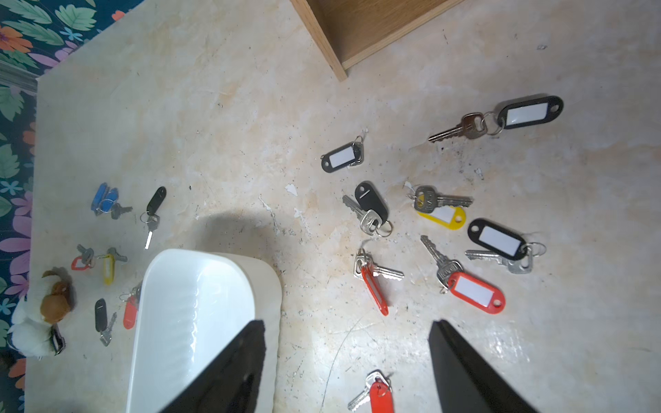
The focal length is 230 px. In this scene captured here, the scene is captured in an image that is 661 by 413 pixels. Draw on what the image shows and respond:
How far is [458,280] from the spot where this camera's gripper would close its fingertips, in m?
0.165

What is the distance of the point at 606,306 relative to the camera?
18.4 centimetres

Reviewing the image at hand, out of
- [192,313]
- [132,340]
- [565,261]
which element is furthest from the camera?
[132,340]

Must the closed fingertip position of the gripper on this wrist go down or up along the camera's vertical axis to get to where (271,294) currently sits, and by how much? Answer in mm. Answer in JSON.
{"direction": "down", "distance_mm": 45}

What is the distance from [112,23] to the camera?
0.475 meters

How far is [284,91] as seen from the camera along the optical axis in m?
0.309

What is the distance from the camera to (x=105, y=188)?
43.0cm

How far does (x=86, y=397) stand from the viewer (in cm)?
39.8

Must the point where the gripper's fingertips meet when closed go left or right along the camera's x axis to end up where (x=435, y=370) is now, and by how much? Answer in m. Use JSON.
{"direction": "right", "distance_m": 0.034}

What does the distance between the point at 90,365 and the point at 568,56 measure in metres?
0.774

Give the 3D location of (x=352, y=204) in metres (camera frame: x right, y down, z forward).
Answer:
(0.013, 0.003, 0.261)

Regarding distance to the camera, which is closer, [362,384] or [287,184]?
[362,384]

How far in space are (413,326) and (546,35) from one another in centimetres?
28.7

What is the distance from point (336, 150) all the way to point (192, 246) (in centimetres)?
25.6

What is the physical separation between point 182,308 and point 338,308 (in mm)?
212

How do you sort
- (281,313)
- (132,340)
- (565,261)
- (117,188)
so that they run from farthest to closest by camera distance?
(117,188) > (132,340) > (281,313) > (565,261)

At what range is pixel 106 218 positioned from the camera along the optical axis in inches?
16.59

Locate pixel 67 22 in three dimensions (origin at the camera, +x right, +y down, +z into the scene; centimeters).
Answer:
(-54.7, -33.3, 46.2)

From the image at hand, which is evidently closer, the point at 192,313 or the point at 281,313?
the point at 281,313

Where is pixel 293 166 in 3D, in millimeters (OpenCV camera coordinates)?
(-60, -42, 293)

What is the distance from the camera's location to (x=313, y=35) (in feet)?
0.702

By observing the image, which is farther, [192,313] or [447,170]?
[192,313]

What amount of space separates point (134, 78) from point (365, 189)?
49.3 cm

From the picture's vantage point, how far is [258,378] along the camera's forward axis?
89mm

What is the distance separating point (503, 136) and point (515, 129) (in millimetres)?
11

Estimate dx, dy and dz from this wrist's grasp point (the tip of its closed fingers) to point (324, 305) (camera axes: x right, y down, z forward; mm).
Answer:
(-18, 59, 168)

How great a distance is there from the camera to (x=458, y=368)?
0.068m
